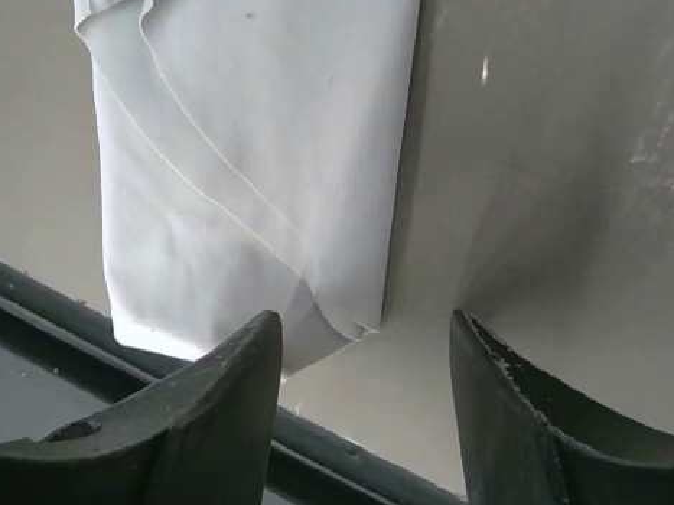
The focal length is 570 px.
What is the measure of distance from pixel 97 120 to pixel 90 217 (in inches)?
1.47

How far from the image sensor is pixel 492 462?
0.306 ft

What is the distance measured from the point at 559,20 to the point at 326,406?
128 mm

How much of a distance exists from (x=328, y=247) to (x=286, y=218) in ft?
0.045

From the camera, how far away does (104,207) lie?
0.545 ft

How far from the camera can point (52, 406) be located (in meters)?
0.236

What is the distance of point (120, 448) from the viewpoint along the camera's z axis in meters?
0.065

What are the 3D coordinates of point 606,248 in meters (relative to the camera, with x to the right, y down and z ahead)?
(0.063, -0.001, 0.126)

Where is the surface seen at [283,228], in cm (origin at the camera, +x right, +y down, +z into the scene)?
(-1.4, -0.7, 15.6)

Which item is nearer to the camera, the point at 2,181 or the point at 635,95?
the point at 635,95

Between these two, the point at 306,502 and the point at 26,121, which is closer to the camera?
the point at 26,121

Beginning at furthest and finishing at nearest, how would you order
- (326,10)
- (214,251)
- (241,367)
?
(214,251) > (326,10) > (241,367)

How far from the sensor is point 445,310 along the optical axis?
150mm

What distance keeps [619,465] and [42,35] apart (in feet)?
0.574

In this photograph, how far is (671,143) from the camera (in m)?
0.112

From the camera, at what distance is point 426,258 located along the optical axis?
14.5cm

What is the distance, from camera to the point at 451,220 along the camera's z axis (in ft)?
0.454

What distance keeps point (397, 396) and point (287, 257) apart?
2.08 inches

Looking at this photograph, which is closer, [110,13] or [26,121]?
[110,13]

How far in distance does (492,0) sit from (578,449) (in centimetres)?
9.1

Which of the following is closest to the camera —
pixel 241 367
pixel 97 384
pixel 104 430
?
pixel 104 430

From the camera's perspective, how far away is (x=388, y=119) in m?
0.133

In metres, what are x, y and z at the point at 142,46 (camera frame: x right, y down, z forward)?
(-0.048, -0.051, 0.142)
